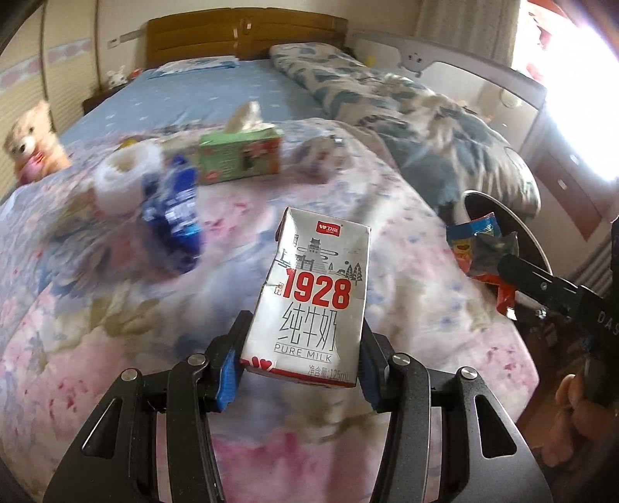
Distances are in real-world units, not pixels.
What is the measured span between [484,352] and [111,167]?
37.1cm

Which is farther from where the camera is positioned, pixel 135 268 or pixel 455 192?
pixel 455 192

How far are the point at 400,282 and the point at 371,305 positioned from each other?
3.8 cm

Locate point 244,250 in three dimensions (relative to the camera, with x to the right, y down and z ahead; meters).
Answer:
(-0.043, -0.003, 0.186)

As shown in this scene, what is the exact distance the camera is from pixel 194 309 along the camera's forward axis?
0.487 feet

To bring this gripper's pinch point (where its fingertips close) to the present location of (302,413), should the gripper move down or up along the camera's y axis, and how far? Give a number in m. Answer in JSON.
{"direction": "down", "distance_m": 0.056}

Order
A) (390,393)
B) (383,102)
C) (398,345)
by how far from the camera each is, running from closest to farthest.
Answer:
(390,393)
(398,345)
(383,102)

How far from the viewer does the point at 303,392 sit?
4.85 inches

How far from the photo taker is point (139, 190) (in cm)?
16.8

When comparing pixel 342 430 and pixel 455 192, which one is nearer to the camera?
pixel 342 430

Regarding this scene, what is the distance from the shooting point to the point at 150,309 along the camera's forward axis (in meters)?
0.143

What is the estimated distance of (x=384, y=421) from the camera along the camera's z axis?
11.1 centimetres

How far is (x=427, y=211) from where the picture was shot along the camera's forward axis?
0.822 ft

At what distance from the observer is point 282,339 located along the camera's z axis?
9.0cm

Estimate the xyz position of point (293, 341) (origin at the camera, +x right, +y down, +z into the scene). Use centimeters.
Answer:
(-0.2, 3.4, 9.0)

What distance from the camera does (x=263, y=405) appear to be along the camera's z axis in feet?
0.380

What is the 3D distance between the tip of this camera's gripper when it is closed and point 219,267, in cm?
7.6

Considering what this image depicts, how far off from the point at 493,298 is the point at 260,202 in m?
0.257

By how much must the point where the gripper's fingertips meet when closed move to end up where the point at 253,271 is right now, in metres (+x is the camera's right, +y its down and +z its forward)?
(-0.033, -0.022, 0.043)

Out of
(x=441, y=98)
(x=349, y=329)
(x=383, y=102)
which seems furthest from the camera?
(x=441, y=98)

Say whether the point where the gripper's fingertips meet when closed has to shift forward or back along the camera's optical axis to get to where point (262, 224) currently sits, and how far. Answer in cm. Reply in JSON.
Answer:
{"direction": "forward", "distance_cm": 7.6}

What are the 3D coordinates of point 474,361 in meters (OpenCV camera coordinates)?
(0.141, 0.086, 0.139)

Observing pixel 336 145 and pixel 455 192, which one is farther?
pixel 455 192

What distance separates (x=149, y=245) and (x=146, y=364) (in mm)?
81

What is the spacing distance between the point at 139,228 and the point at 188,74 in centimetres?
163.9

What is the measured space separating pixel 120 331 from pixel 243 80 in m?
1.234

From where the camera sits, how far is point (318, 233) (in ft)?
0.377
